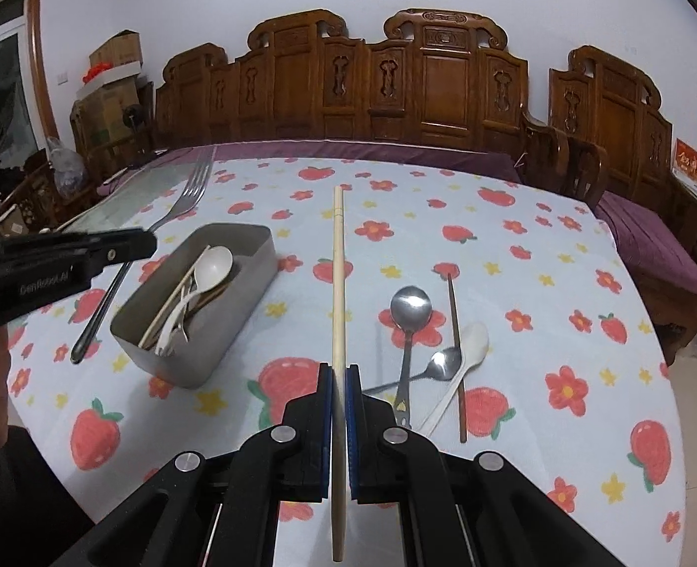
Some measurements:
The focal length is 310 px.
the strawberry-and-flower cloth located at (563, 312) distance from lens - 308 mm.
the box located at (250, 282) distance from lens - 321 mm.
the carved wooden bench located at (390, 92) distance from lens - 1127 mm.
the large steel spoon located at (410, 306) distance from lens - 304 mm.
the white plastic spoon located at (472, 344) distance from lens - 271 mm.
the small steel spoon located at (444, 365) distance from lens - 257 mm.
